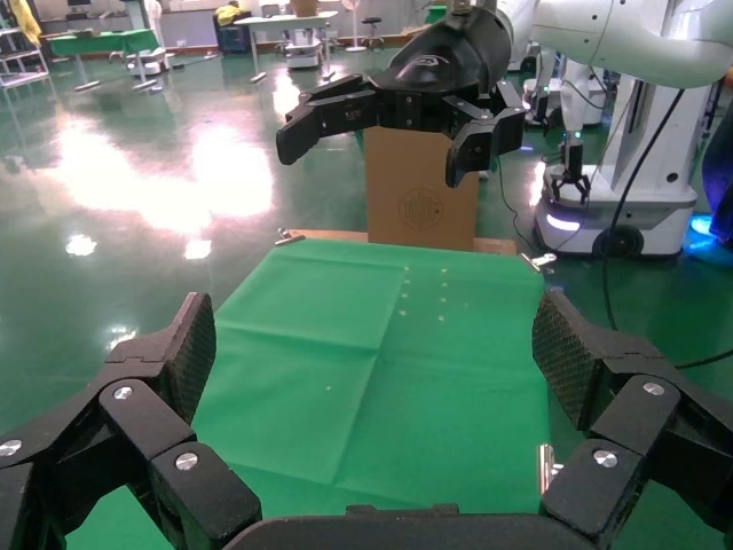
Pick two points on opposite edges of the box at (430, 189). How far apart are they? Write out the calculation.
Physical size ≈ 36.0 cm
Opposite edges: (367, 184), (477, 193)
Size in the image = √((477 - 367)² + (193 - 184)²) = 110 px
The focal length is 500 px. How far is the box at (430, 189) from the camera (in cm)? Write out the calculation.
Distance from the camera = focal length · physical size / size in the image = 500 · 36.0 / 110 = 163.6 cm
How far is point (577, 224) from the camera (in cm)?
193.1
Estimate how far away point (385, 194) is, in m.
1.662
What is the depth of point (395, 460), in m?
0.648
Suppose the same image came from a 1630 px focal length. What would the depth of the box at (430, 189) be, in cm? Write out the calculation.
Distance from the camera = focal length · physical size / size in the image = 1630 · 36.0 / 110 = 533.5 cm
